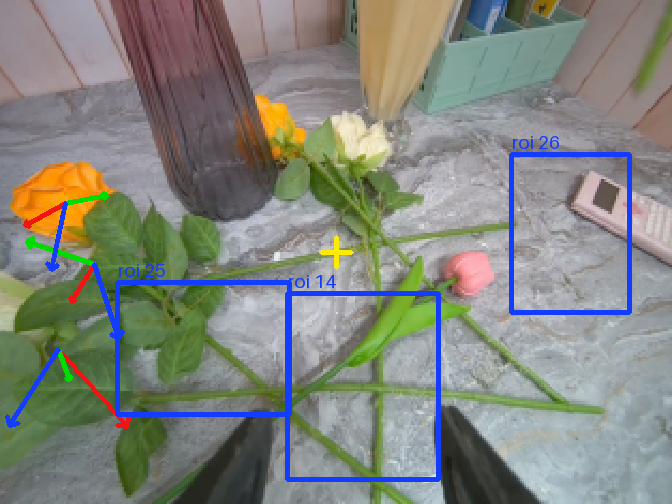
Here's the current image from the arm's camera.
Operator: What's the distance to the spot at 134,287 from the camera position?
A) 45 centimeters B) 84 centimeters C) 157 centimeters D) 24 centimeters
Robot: D
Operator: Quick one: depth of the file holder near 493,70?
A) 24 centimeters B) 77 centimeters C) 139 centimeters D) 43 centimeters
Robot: D
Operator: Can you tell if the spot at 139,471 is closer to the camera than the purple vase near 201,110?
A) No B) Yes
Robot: B
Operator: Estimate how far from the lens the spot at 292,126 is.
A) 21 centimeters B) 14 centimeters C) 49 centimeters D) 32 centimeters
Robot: D
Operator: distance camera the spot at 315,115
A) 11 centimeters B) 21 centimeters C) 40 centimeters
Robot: C
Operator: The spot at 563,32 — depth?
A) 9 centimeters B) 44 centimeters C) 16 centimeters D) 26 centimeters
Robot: B
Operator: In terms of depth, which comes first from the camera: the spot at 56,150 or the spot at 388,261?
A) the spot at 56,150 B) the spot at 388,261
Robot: B
